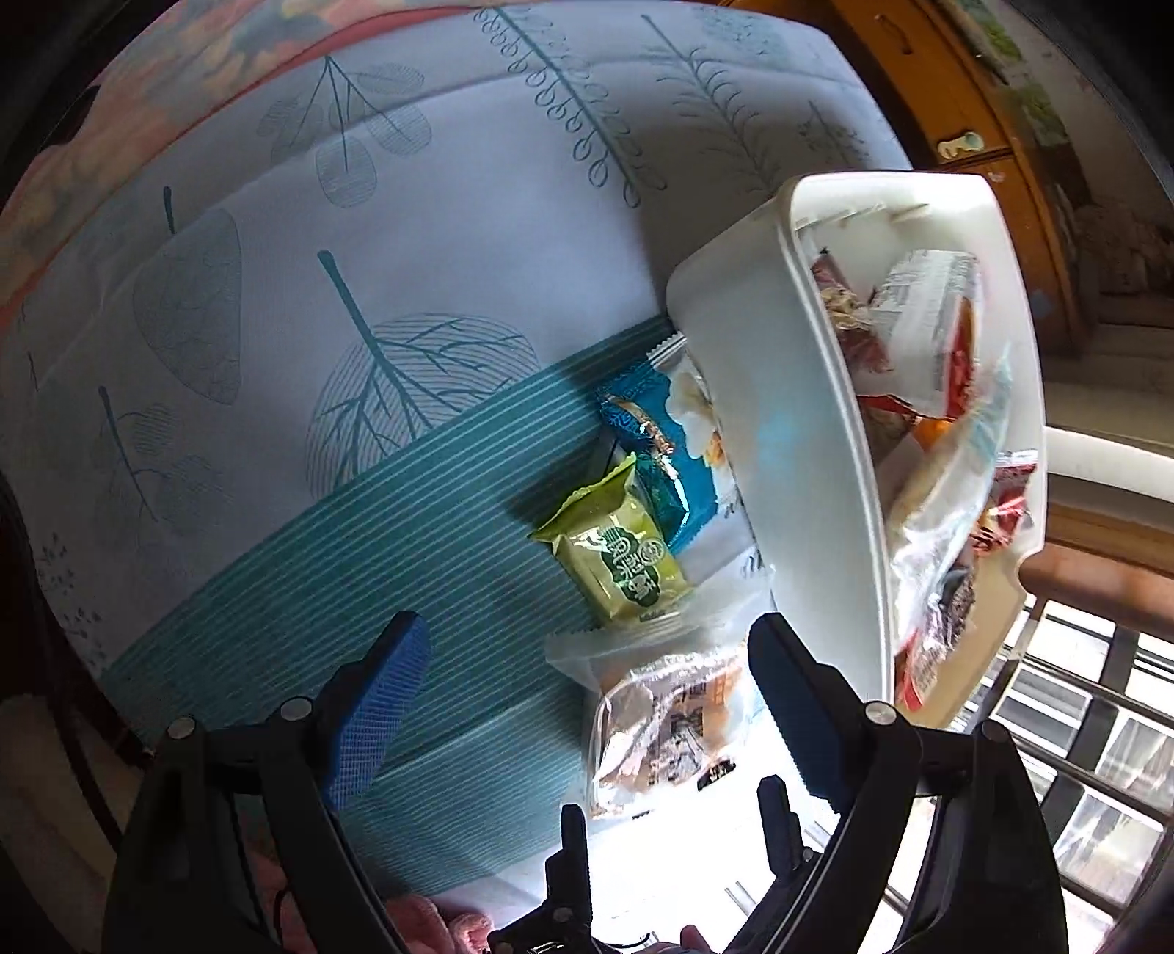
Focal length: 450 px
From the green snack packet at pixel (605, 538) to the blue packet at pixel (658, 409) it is 2 in.
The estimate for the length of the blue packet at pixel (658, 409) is 3 in.
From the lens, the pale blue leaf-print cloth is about 6 in away.
